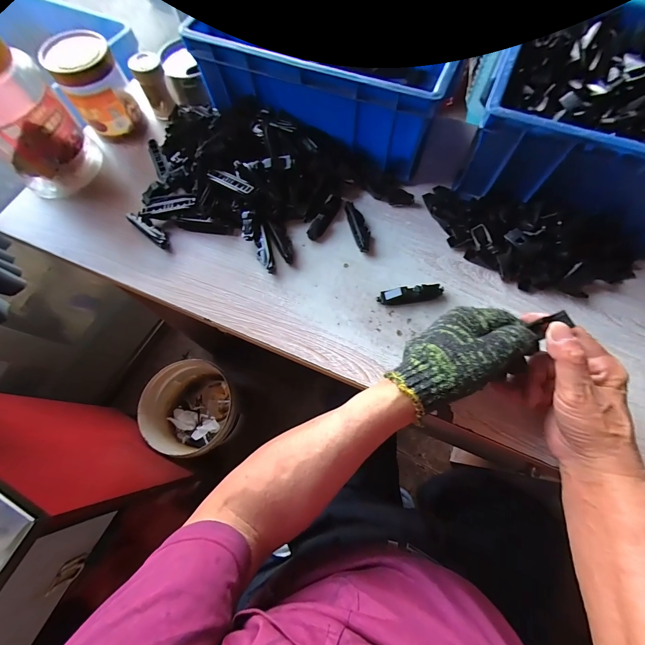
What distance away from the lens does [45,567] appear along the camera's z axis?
39.7 cm

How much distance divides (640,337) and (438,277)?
237 mm

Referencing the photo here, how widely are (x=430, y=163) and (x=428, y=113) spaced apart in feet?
0.38

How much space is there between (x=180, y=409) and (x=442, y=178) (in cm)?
95.7

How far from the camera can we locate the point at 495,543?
2.190ft

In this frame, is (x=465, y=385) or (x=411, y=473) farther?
(x=411, y=473)

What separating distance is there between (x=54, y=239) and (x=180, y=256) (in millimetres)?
189

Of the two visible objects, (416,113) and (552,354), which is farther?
(416,113)

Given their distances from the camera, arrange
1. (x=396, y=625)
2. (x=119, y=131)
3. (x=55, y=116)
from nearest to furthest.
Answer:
1. (x=396, y=625)
2. (x=55, y=116)
3. (x=119, y=131)

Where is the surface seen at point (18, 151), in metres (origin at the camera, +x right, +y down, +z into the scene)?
(-0.382, -0.214, 0.380)

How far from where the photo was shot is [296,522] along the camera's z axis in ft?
0.95

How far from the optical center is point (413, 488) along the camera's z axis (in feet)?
3.23

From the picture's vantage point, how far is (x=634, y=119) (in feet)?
1.12

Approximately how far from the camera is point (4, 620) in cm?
36.9

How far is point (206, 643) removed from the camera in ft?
0.65

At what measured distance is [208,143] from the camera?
1.302 feet

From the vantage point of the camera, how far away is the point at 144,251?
43.4 centimetres

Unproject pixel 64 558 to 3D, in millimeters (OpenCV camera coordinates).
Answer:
(-365, 334, 427)

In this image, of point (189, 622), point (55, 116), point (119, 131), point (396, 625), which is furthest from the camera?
point (119, 131)

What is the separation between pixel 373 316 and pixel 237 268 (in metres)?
0.19

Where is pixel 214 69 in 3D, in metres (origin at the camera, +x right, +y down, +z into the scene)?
(-0.146, -0.343, 0.410)

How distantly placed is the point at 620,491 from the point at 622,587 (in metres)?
0.07

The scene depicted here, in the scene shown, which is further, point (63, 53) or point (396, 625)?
point (63, 53)
